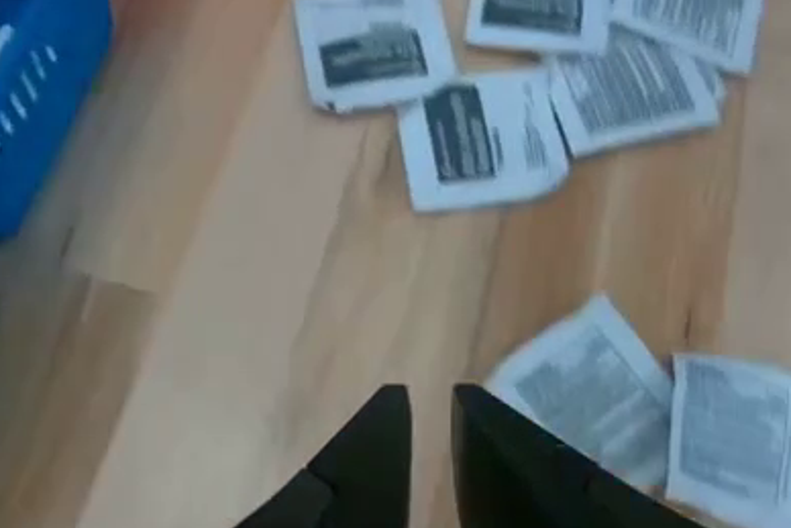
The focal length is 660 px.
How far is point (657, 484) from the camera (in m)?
0.20
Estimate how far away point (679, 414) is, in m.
0.20
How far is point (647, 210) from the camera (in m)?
0.23
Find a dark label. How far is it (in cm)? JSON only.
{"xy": [529, 9], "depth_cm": 24.6}
